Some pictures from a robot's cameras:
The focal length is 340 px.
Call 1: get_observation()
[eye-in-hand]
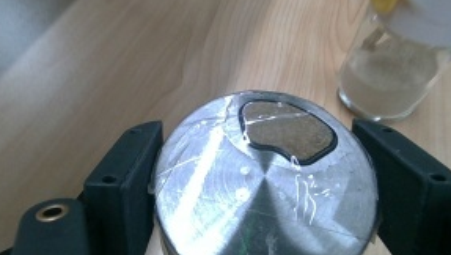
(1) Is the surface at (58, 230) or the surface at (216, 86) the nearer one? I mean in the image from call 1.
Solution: The surface at (58, 230)
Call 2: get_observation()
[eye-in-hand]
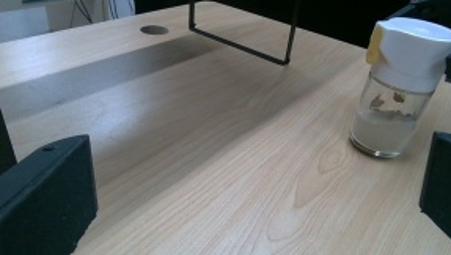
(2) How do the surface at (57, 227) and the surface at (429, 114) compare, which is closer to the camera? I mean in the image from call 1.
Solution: The surface at (57, 227)
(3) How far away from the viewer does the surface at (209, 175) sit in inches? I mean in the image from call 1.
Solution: About 3.3 in
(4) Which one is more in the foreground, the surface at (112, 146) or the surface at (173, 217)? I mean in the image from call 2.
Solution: The surface at (173, 217)
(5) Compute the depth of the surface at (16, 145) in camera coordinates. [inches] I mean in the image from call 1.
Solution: About 13.1 in
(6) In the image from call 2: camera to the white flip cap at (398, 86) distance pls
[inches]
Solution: About 15.0 in
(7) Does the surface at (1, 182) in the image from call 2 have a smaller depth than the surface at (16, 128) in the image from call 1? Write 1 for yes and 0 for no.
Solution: 1
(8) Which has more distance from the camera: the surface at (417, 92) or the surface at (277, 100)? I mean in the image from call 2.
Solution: The surface at (277, 100)
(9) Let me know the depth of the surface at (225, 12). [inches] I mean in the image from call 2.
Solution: About 38.4 in
